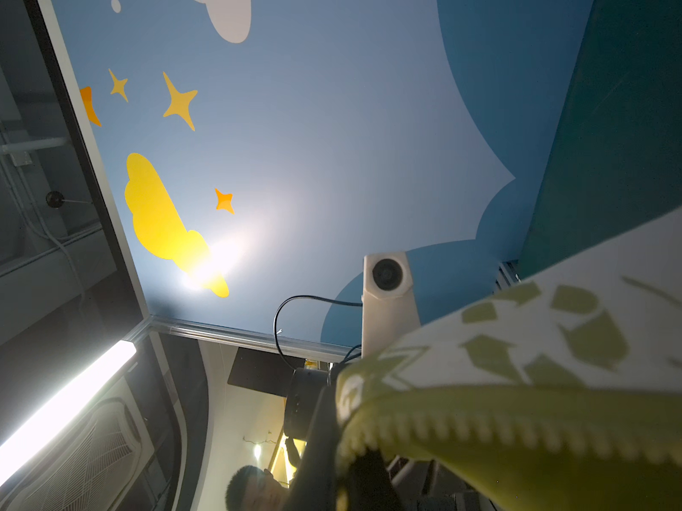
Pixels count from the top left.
The estimated distance from the surface at (169, 276) to the surface at (291, 20) is 68 cm.
In the real scene, the surface at (539, 157) and the surface at (117, 150) are separated by 90 cm, point to point.
The surface at (169, 276) is at a depth of 81 cm.
